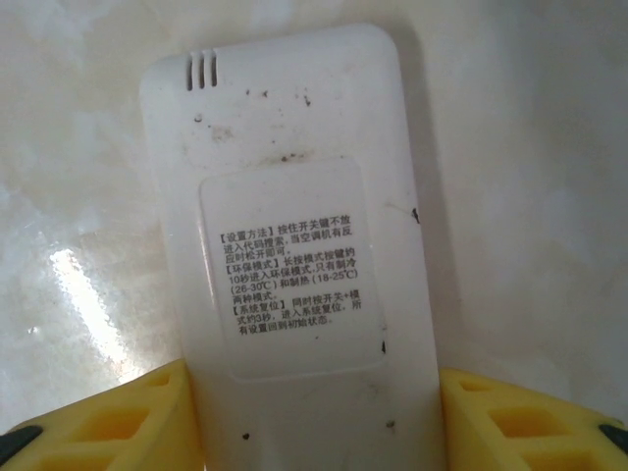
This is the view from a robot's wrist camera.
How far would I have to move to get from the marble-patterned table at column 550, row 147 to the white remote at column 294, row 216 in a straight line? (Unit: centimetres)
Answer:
6.4 centimetres.
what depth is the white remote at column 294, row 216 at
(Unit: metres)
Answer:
0.074 metres.
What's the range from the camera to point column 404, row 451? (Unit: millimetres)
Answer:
78 millimetres.
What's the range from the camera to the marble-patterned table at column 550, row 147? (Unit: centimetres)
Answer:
9.1 centimetres.
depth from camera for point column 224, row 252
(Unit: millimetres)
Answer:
75 millimetres.
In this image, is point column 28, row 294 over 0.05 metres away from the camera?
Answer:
Yes.
